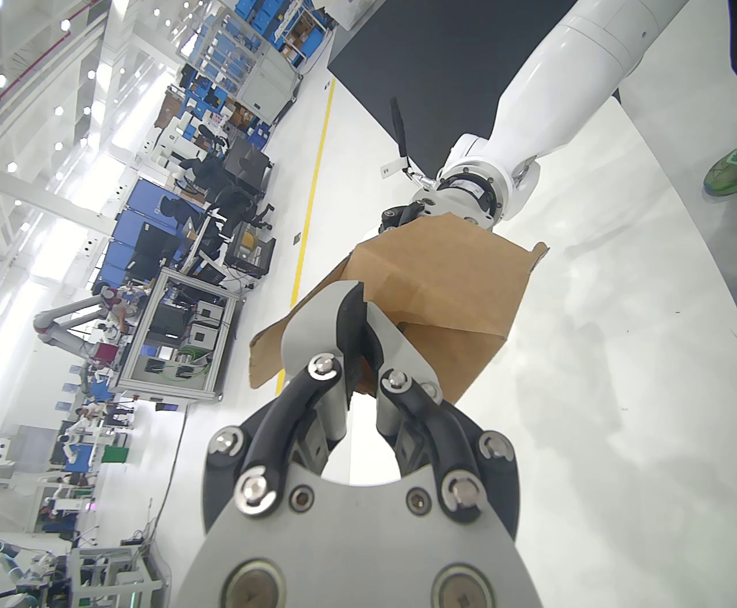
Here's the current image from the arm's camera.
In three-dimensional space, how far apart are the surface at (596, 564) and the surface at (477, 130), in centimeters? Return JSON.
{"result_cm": 123}
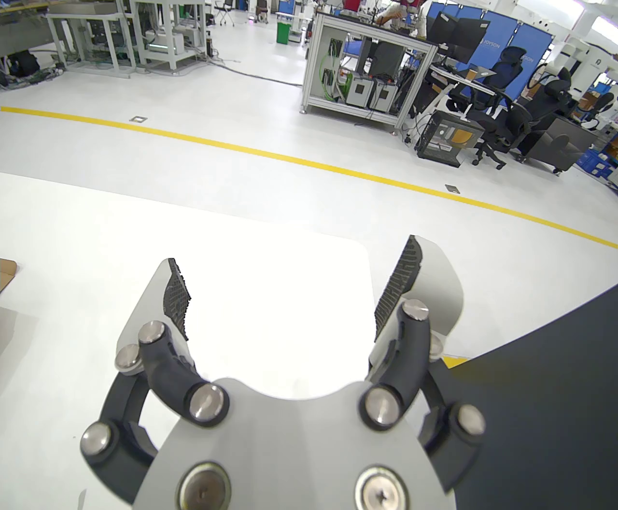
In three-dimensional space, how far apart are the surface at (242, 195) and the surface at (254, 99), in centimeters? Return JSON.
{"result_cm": 186}
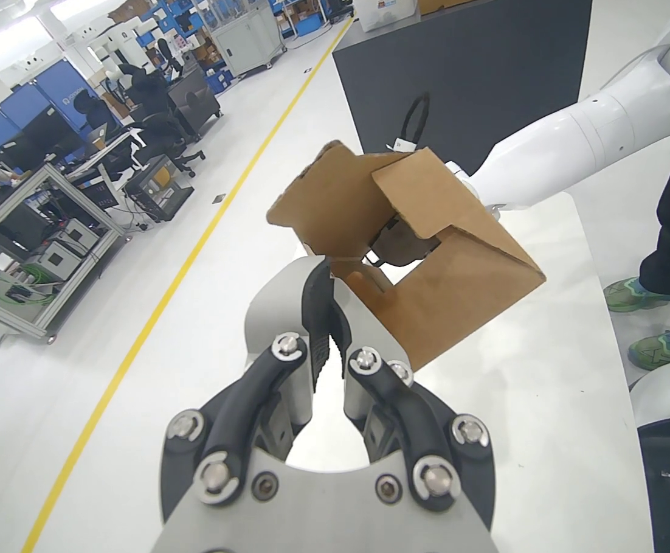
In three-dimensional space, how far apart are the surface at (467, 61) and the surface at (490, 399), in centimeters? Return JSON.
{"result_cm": 97}
